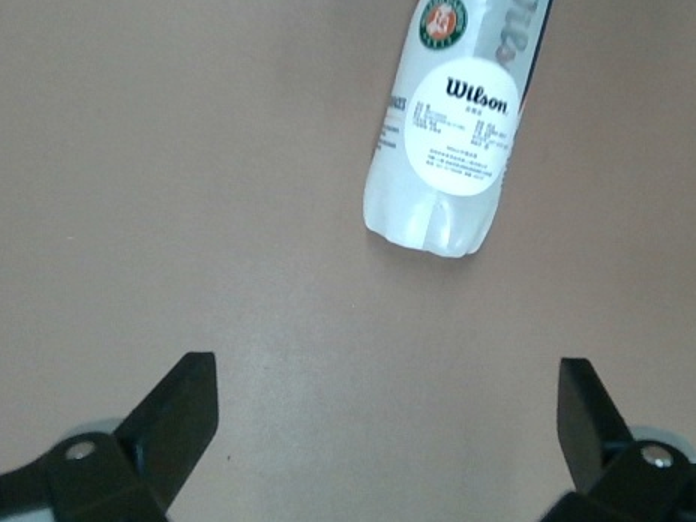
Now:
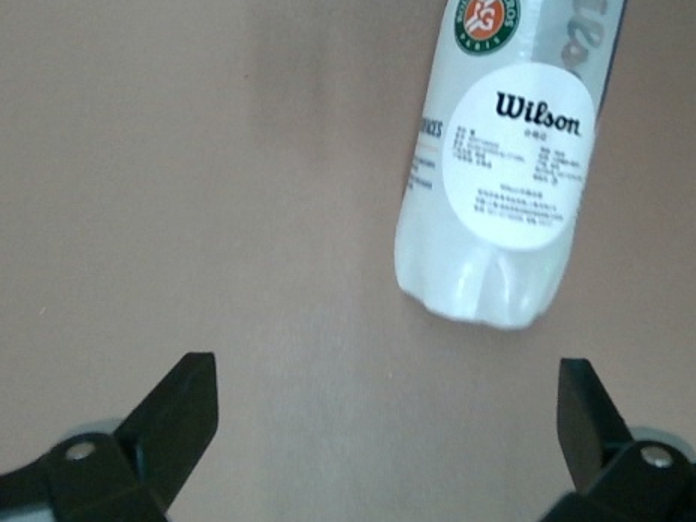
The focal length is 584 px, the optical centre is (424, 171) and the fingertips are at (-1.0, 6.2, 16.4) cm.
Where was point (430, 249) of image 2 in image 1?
[392, 194]
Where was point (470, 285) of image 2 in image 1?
[420, 221]
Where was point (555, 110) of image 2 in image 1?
[489, 93]
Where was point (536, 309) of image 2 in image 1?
[470, 242]
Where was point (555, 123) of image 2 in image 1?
[489, 103]
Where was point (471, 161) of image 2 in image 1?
[426, 127]
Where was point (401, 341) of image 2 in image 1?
[363, 276]
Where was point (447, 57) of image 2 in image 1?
[412, 51]
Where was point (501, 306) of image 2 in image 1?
[443, 238]
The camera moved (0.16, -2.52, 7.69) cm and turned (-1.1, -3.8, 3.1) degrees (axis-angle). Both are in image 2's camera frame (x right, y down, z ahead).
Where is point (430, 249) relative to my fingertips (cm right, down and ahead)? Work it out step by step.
Match in image 1: (392, 194)
Lens distortion: small
Corrected for the turn = (392, 194) rotated by (1.1, 3.8, -3.1) degrees = (432, 183)
Shift in y = 183 - 249 = -66 px
Pixels from centre = 183 - 171 = 12 px
Depth = (focal length · move down - pixels from centre · move ahead) / shift = (584 · (-2.52) - 12 · 7.69) / (-66) = (-1471.68 - 92.28) / (-66) = -1563.96 / (-66) = 23.7 cm
Right of the camera = (x - centre x) · depth / focal length = (430 - 424) · 23.7 / 584 = 0.2 cm
Down from the camera = (y - centre y) · depth / focal length = (249 - 171) · 23.7 / 584 = 3.2 cm
Offset = (right, down, depth) - fingertips = (0.2, 3.2, 23.7) - (-1.0, 6.2, 16.4) = (1.2, -3.0, 7.3) cm
Is that point where the fingertips would close? no
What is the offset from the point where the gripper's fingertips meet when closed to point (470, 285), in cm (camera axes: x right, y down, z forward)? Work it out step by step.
Match in image 1: (420, 221)
Lens distortion: small
Corrected for the turn = (420, 221) rotated by (1.1, 3.8, -3.1) degrees = (461, 209)
Shift in y = 209 - 285 = -76 px
Pixels from centre = 209 - 171 = 38 px
Depth = (focal length · move down - pixels from centre · move ahead) / shift = (584 · (-2.52) - 38 · 7.69) / (-76) = (-1471.68 - 292.22) / (-76) = -1763.9 / (-76) = 23.2 cm
Right of the camera = (x - centre x) · depth / focal length = (470 - 424) · 23.2 / 584 = 1.8 cm
Down from the camera = (y - centre y) · depth / focal length = (285 - 171) · 23.2 / 584 = 4.5 cm
Offset = (right, down, depth) - fingertips = (1.8, 4.5, 23.2) - (-1.0, 6.2, 16.4) = (2.8, -1.7, 6.8) cm
Is that point where the fingertips would close? no
